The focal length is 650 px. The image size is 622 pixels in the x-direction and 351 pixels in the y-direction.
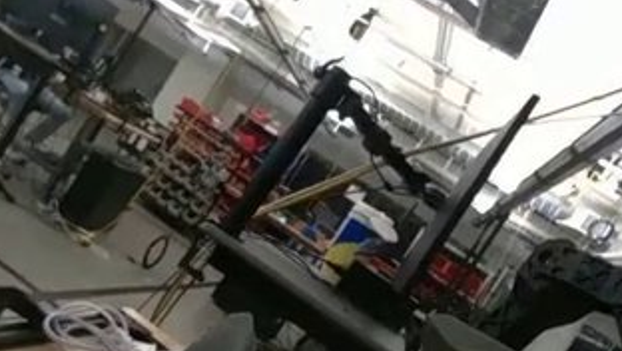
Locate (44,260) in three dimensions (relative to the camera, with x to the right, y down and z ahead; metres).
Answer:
(-1.355, 0.431, 3.194)

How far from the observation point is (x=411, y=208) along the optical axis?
5.076 ft

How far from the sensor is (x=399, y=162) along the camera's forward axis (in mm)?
1421

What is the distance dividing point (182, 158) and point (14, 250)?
1748 millimetres

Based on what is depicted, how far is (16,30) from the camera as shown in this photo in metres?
3.535

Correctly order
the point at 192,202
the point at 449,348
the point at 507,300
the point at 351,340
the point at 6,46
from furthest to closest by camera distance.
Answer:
the point at 192,202 > the point at 6,46 > the point at 351,340 > the point at 507,300 > the point at 449,348

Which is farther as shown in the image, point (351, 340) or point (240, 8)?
point (240, 8)

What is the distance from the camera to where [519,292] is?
27.04 inches

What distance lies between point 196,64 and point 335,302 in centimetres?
384.6

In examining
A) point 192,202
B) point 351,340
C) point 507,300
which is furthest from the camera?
point 192,202

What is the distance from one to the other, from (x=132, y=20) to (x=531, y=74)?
2.826 meters

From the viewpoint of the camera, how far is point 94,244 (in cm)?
388.5

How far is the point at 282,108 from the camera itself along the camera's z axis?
16.029 ft

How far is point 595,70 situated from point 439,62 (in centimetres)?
108.6

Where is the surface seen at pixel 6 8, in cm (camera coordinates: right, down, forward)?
(-166.5, -90.6, 352.5)

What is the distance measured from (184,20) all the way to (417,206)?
3.720 metres

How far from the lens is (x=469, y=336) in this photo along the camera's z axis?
0.310ft

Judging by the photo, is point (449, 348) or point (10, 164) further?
point (10, 164)

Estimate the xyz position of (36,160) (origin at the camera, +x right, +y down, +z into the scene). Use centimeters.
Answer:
(-167.6, -8.9, 388.0)

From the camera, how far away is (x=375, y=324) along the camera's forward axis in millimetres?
1283

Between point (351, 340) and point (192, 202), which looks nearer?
point (351, 340)

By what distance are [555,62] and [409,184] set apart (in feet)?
9.997

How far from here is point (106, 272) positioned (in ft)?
11.672
